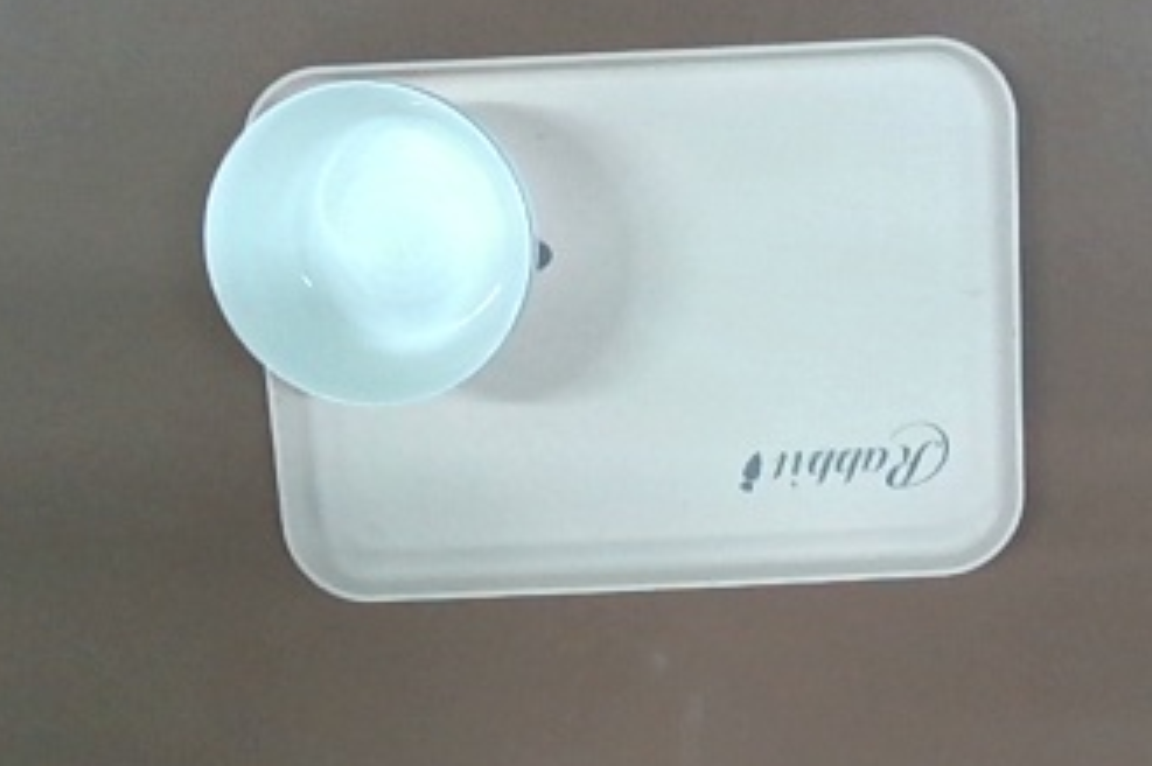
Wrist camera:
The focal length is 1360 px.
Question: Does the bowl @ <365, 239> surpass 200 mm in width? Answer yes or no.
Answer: no

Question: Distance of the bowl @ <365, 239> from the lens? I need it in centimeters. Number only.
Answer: 53.8

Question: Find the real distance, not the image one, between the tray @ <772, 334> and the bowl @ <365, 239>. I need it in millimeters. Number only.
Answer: 167

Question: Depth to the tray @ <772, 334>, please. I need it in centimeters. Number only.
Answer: 55.9

